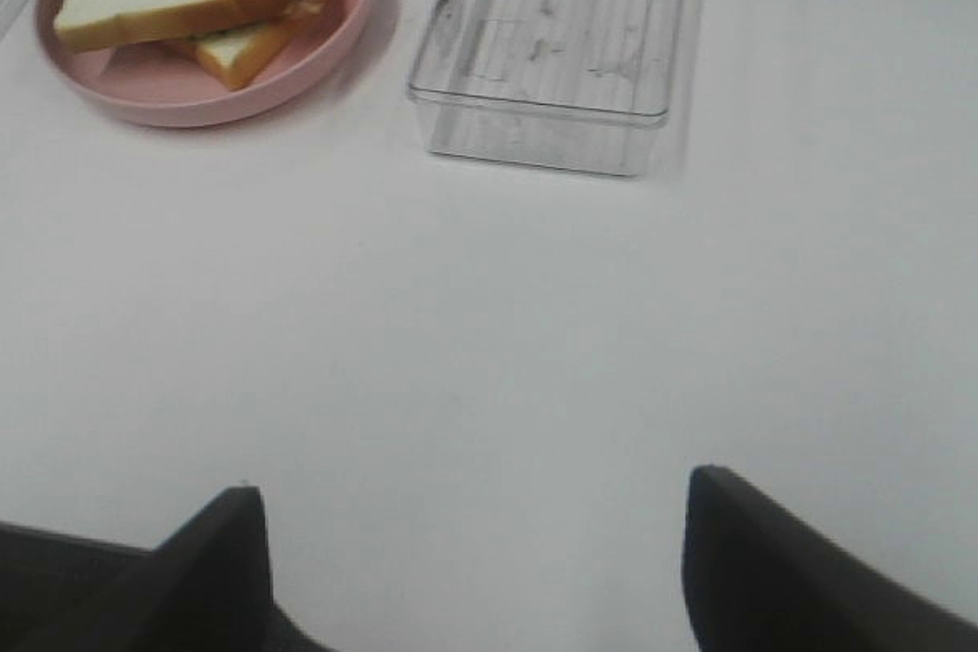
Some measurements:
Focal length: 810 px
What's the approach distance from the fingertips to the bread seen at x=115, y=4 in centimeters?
38.1 centimetres
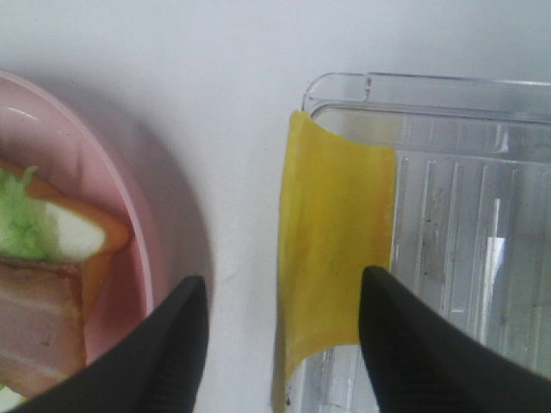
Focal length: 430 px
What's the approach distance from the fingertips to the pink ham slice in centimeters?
3.1 centimetres
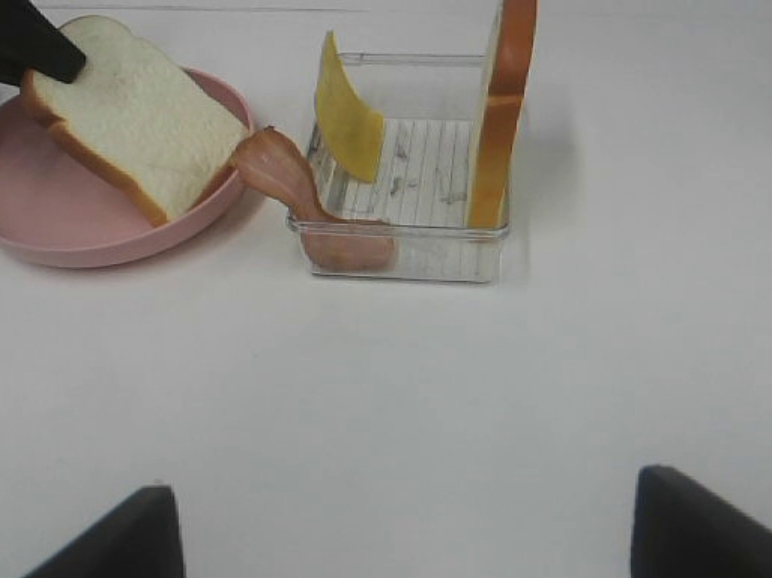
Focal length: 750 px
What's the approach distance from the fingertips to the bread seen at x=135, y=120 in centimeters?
41.7 centimetres
